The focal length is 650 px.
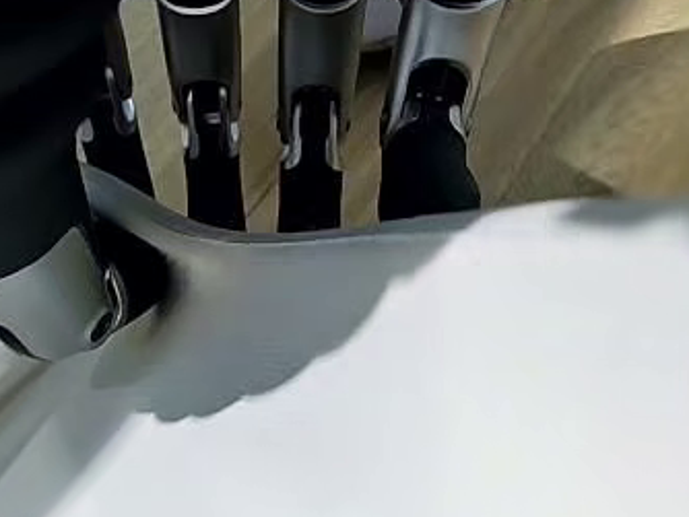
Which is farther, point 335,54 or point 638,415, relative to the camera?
point 335,54

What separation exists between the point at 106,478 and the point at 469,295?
0.07 meters

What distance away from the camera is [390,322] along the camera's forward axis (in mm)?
108

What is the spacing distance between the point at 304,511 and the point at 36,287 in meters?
0.05

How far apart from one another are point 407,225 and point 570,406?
1.50 inches

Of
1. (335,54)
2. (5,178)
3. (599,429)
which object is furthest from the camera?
(335,54)

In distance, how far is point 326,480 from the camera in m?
0.10

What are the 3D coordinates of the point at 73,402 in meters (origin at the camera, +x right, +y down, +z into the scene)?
(-0.050, 0.027, 0.114)

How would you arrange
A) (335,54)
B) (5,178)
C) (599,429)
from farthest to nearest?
(335,54) > (599,429) > (5,178)

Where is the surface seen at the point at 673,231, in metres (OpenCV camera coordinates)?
(0.051, -0.004, 0.111)

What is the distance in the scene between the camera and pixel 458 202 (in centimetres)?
12.0

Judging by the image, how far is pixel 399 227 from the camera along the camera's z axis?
115mm

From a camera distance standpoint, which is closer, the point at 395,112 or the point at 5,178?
the point at 5,178

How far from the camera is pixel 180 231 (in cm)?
11.5

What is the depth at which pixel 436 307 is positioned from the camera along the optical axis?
10.8cm

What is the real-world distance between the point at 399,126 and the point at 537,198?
91mm

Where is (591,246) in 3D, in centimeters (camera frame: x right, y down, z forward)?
(3.8, -0.2, 11.0)

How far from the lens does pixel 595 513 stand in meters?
0.09

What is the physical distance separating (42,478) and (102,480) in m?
0.01

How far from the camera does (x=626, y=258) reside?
10.9 cm

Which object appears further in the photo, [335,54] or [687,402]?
[335,54]

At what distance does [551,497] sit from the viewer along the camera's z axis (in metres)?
0.09
